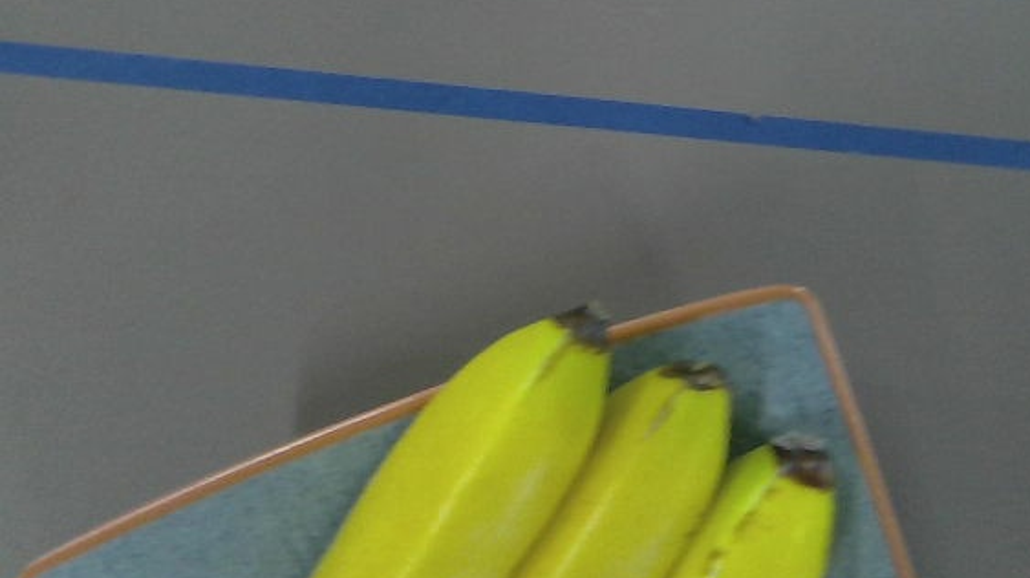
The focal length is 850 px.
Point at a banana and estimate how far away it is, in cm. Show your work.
Location: (478, 474)
Edge pixels: (409, 429), (545, 522)
Span in pixels = √((545 - 409)² + (522 - 429)²) = 165 px
True span ≈ 3.8 cm
Distance from the camera = focal length × true span / span in pixels = 850 × 3.8 / 165 = 19.6 cm
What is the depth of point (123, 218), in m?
0.270
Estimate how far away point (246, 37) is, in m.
0.277
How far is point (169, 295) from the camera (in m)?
0.269
